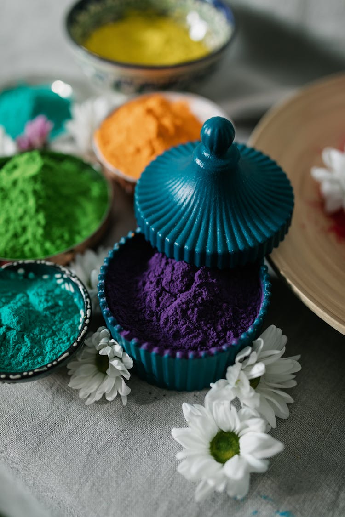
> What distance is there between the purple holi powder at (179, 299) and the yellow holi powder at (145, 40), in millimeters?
293 mm
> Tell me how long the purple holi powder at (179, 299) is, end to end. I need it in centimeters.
8.5 cm
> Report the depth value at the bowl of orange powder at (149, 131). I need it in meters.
0.511 m
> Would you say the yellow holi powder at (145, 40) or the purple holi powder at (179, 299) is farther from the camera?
The yellow holi powder
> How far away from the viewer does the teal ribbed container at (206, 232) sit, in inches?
16.5 in
